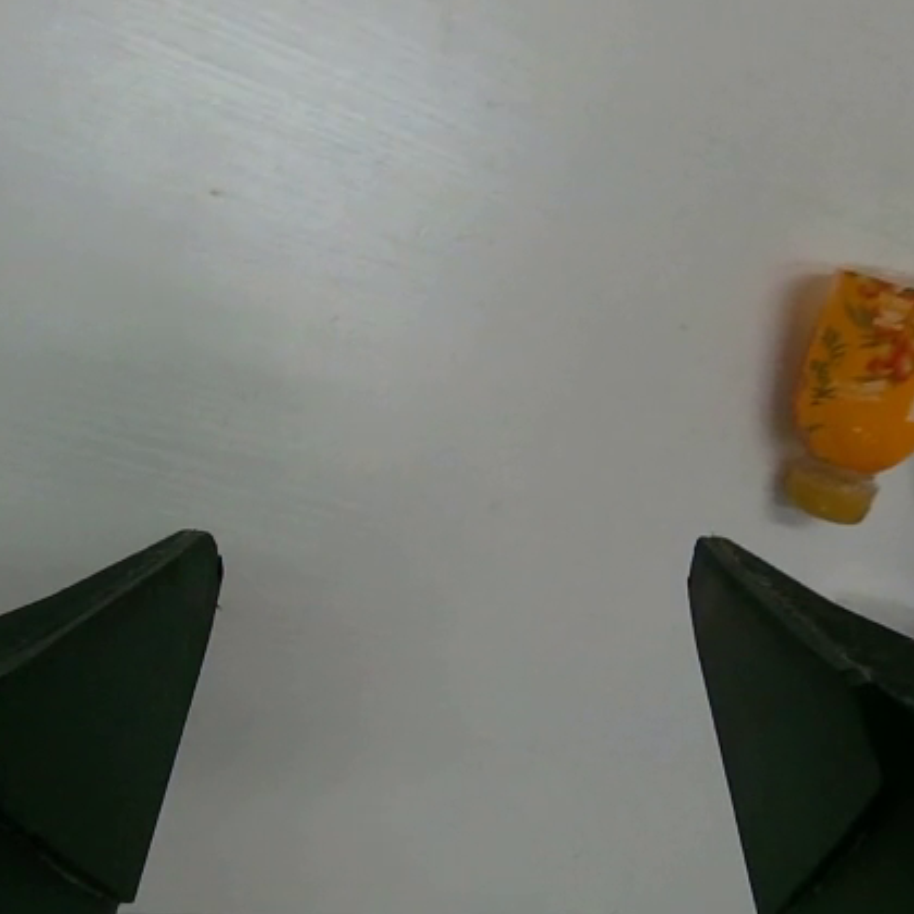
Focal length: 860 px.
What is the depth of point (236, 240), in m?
0.320
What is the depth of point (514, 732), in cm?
40.3
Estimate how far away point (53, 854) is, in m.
0.096
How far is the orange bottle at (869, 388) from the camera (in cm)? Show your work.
Real size: about 11.5 cm
Endpoints: (820, 517), (911, 282)
Size in pixels = sqrt((911 - 820)^2 + (517 - 282)^2) = 252 px
Depth = focal length * real size / size in pixels = 860 * 11.5 / 252 = 39.2 cm
